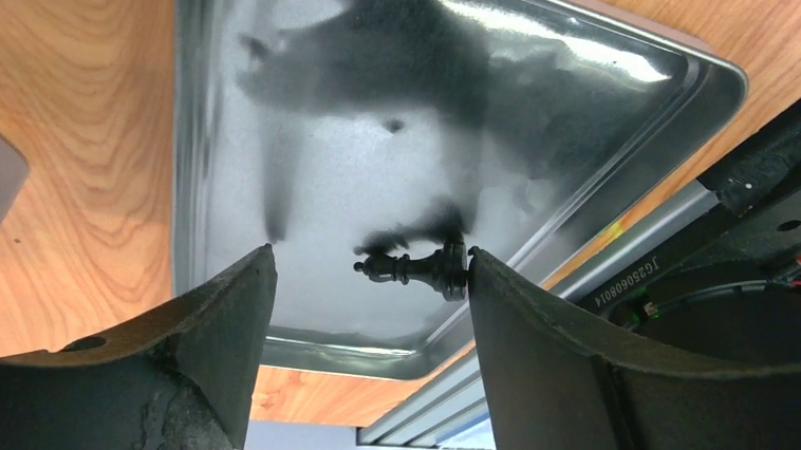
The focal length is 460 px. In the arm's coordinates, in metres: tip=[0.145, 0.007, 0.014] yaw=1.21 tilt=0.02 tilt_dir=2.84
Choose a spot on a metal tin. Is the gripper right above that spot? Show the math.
Metal tin: at (422, 100)
Going straight down, the gripper lands at: (372, 236)
Error right in the image ≈ 0.012 m
Error up in the image ≈ 0.057 m
Image right, in the arm's axes = (cos(yaw), sin(yaw)) = (cos(1.21), sin(1.21)) = (0.353, 0.936)
Image up, in the arm's axes = (-sin(yaw), cos(yaw)) = (-0.936, 0.353)
Move = error right × image right + error up × image up = 0.012 × (0.353, 0.936) + 0.057 × (-0.936, 0.353) = (-0.049, 0.031) m
Goal = tip + move = (0.145, 0.007) + (-0.049, 0.031) = (0.096, 0.038) m
Distance to move = √((-0.049)² + 0.031²) = 0.058 m
Lined up (within 0.02 m)? 0.058 ≥ 0.02, so no
